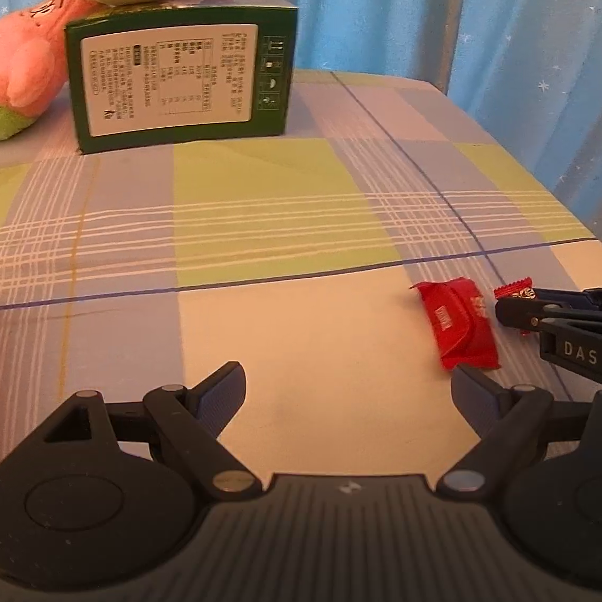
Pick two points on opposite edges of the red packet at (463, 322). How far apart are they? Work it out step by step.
Actual size: about 3.3 cm
Endpoints: (434, 334), (487, 314)
Size in the image = sqrt((487 - 434)^2 + (334 - 314)^2) = 57 px
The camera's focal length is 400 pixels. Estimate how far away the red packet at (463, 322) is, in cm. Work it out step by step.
Distance from the camera = focal length * actual size / size in the image = 400 * 3.3 / 57 = 23.2 cm
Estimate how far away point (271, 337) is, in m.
0.21
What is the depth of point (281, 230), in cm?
26.7
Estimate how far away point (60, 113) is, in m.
0.34
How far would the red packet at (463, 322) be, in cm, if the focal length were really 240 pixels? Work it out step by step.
Distance from the camera = focal length * actual size / size in the image = 240 * 3.3 / 57 = 13.9 cm
